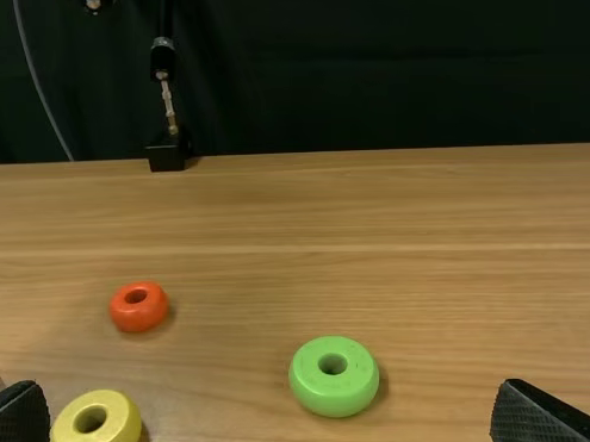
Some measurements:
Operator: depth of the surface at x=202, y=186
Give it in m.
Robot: I'd say 0.548 m.
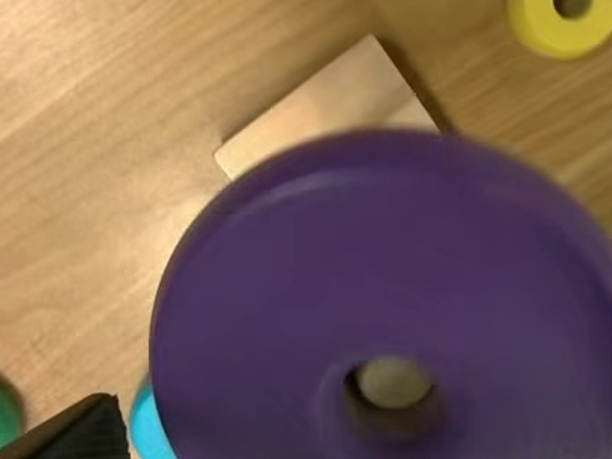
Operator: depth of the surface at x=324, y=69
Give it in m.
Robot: I'd say 0.242 m.
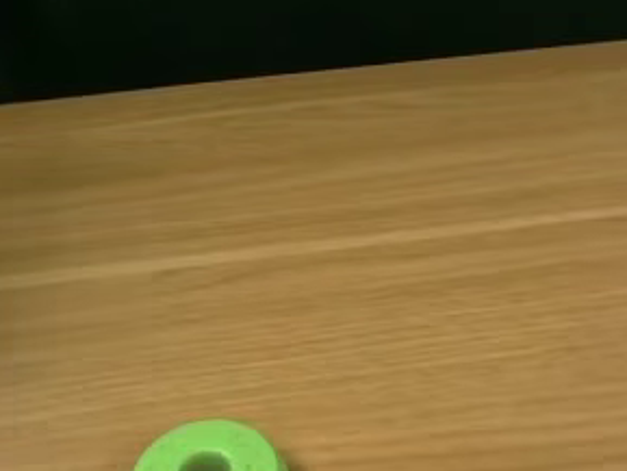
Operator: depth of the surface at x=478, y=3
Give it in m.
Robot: I'd say 0.719 m.
